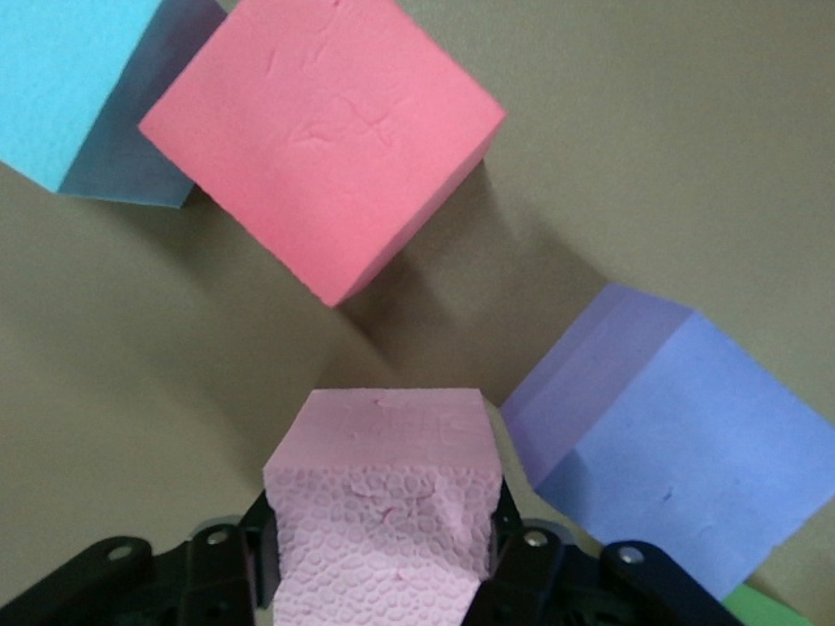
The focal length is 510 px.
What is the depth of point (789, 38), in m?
0.163
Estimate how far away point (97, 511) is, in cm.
19.1
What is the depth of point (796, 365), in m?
0.181
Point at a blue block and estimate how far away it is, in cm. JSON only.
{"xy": [654, 433], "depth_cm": 12.3}
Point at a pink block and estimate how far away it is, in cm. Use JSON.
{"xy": [384, 476], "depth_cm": 12.0}
